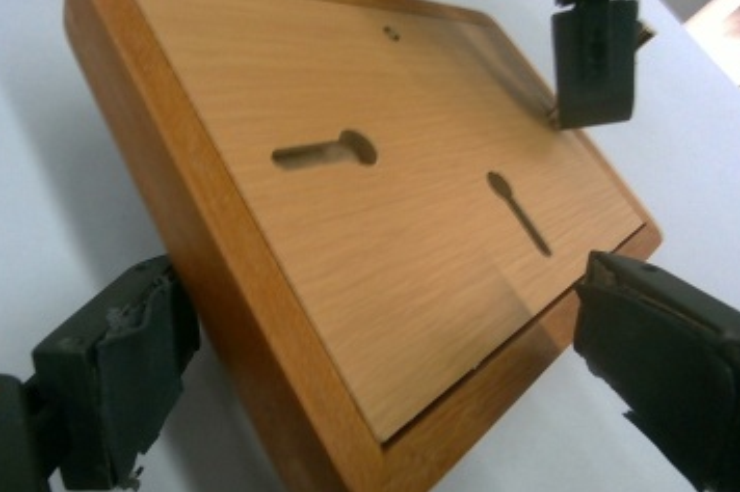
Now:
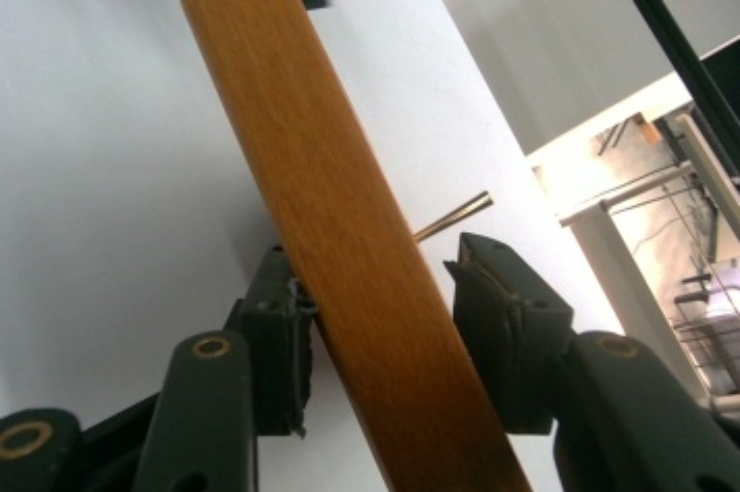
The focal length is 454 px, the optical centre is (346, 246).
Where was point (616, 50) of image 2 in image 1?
out of view
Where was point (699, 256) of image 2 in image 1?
out of view
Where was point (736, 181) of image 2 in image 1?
out of view
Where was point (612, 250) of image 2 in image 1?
out of view
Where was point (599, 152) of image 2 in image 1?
out of view
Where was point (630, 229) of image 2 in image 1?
out of view
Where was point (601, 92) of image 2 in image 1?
out of view
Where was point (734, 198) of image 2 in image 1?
out of view
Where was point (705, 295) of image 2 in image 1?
out of view
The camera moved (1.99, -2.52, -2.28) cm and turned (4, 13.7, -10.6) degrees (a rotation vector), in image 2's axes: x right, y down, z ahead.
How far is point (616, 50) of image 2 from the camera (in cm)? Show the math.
Same point in image 1: out of view, so can't triangulate
Depth ≈ 145.0 cm
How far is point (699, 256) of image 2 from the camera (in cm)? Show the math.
Same point in image 1: out of view, so can't triangulate
Depth ≈ 313.9 cm
